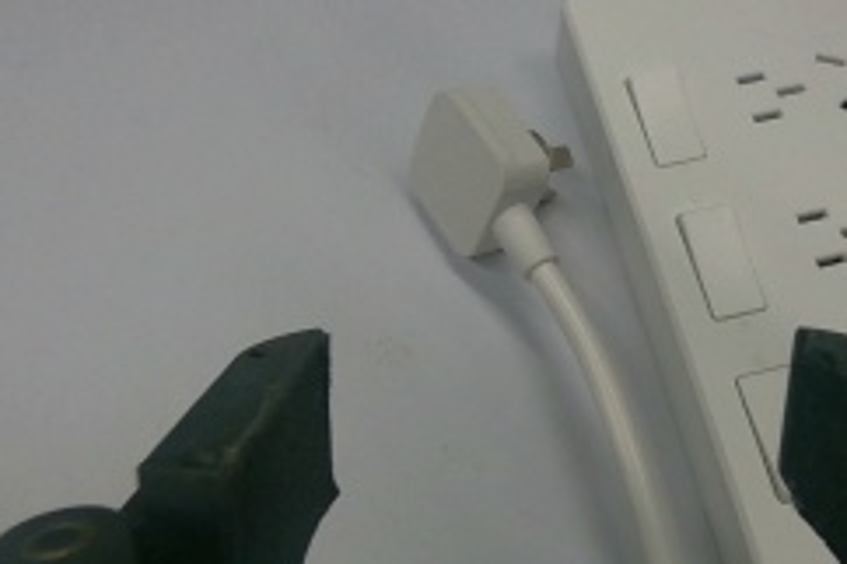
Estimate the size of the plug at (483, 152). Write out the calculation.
Actual size ~ 3.8 cm
Opposite edges: (430, 217), (516, 115)
Size in pixels = sqrt((516 - 430)**2 + (217 - 115)**2) = 133 px
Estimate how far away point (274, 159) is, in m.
0.24
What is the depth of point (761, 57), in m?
0.21
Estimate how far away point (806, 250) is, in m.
0.19
